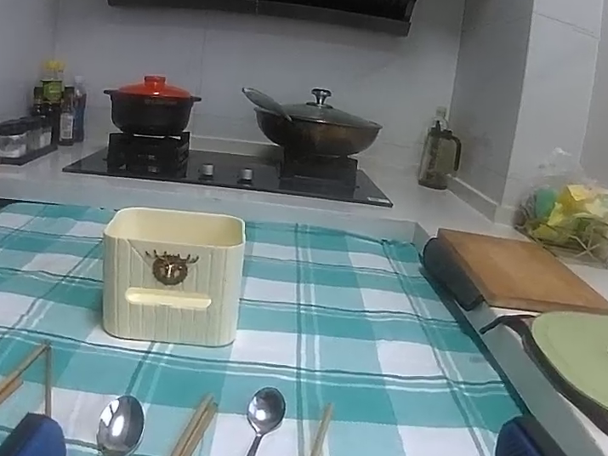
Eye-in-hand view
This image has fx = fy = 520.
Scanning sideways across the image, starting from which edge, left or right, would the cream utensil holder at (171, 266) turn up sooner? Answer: left
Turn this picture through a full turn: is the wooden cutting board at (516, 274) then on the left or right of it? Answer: right
